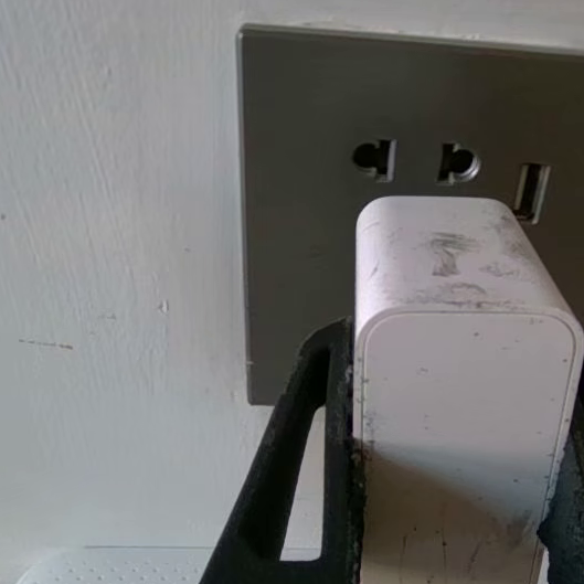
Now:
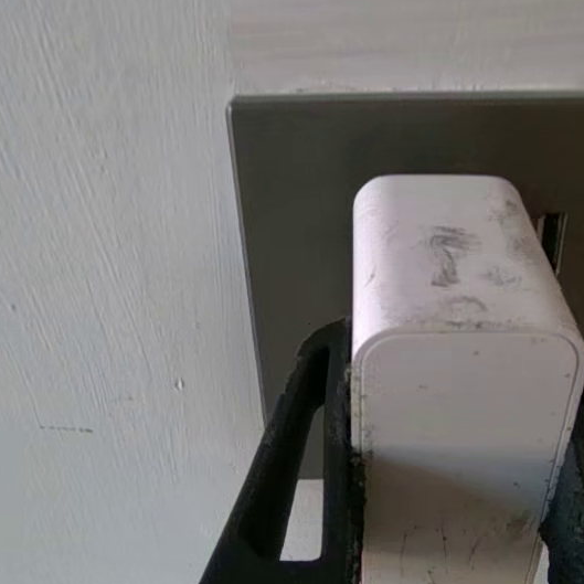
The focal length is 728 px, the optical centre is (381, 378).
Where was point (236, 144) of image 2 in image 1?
[243, 72]
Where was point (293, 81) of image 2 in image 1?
[300, 14]
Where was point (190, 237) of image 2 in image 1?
[187, 161]
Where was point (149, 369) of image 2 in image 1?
[136, 289]
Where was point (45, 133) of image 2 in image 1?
[50, 43]
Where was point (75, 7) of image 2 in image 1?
out of view
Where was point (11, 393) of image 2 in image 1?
out of view
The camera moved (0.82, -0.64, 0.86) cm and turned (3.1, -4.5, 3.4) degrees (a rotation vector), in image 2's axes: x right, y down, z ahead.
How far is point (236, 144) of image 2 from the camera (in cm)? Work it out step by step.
Match in image 1: (243, 72)
Lens distortion: small
With the camera's turn undone = (243, 72) rotated by (-3.1, 4.5, -3.4) degrees = (288, 127)
Parallax in x = 288 - 236 = 52 px
Pixels from centre = 288 - 381 = -93 px
Depth = (focal length * move right - pixels from centre * move ahead) / parallax = (728 * 0.82 - (-93) * 0.86) / 52 = (596.96 - (-79.98)) / 52 = 676.94 / 52 = 13.0 cm
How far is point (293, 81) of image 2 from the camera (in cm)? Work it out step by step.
Match in image 1: (300, 14)
Lens distortion: small
With the camera's turn undone = (300, 14) rotated by (-3.1, 4.5, -3.4) degrees = (339, 68)
Parallax in x = 339 - 293 = 46 px
Pixels from centre = 339 - 381 = -42 px
Depth = (focal length * move right - pixels from centre * move ahead) / parallax = (728 * 0.82 - (-42) * 0.86) / 46 = (596.96 - (-36.12)) / 46 = 633.08 / 46 = 13.8 cm
